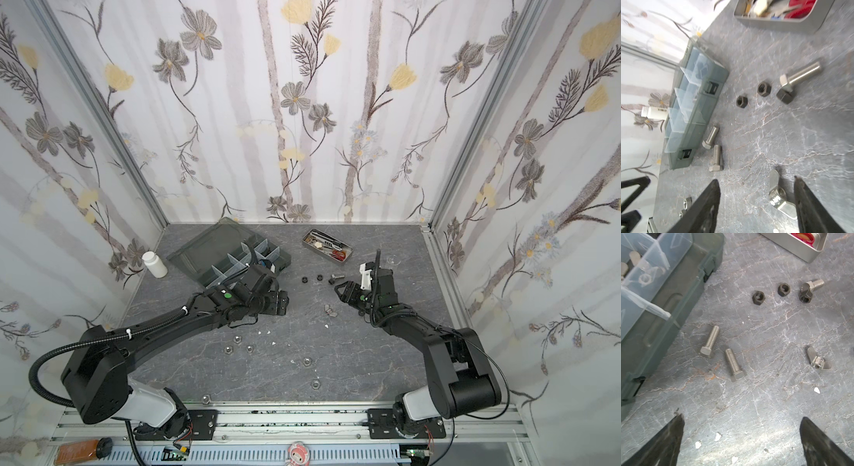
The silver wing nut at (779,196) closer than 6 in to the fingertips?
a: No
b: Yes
b
